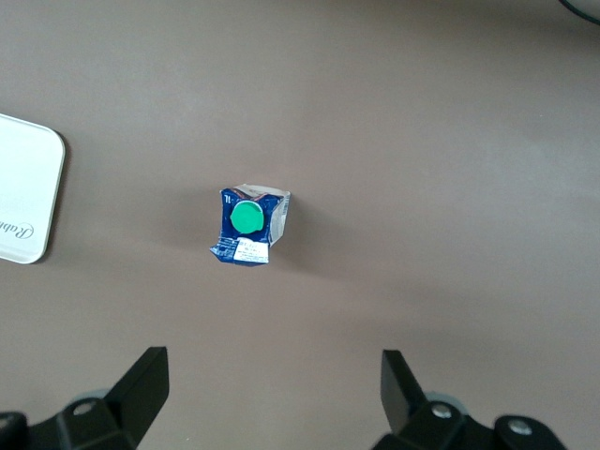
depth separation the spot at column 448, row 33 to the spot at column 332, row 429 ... 9.1 cm
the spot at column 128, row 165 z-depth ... 56.1 cm
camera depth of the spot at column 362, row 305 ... 58.8 cm
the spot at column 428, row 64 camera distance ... 53.5 cm
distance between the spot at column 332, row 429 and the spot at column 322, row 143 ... 48.1 cm
